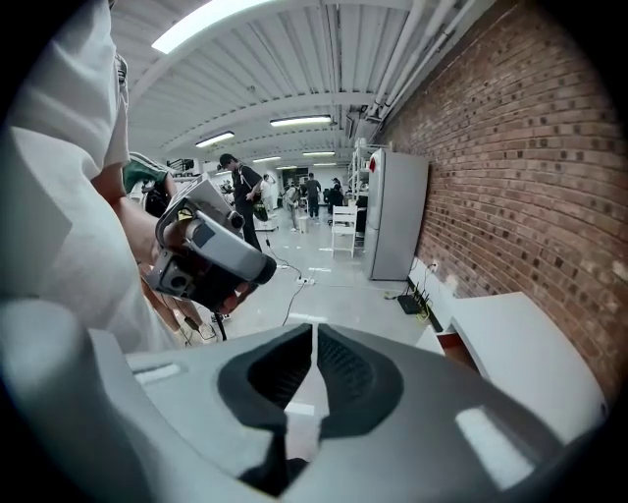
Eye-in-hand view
**Guess how far the spot at (405, 280) is from the lens. Measure in m. Roughly is fine. Leave out the unit.**
1.8

**distance from camera to the spot at (273, 291), in m? Roughly is fine. Leave out the unit.**
1.6

**From where this photo was taken, how far away is the spot at (289, 151), in m? Roughly is fine. Leave out the unit.**
4.5

**How much is the distance from the spot at (365, 280) to the spot at (446, 303), in m? Roughly is fine. Leave out the unit.**
1.0

**What is the distance between the camera and the spot at (452, 288), in m? Roughly is fine. Leave out the unit.**
1.0

**Which is nearer to the camera, would you say: the spot at (227, 220) or the spot at (365, 280)?**
spot at (227, 220)

